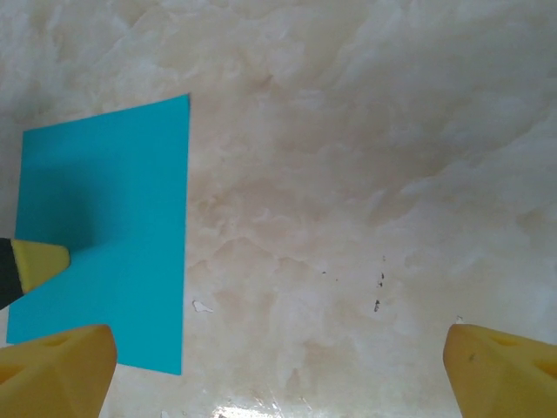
The approach-axis offset between the TCP and the blue paper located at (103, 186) is 19 cm.
Relative to the camera, the small whitish fleck located at (200, 306) sits at a depth of 23 cm.
The left/right displacement of the small whitish fleck located at (200, 306) relative to the tool tip is 5 cm left.
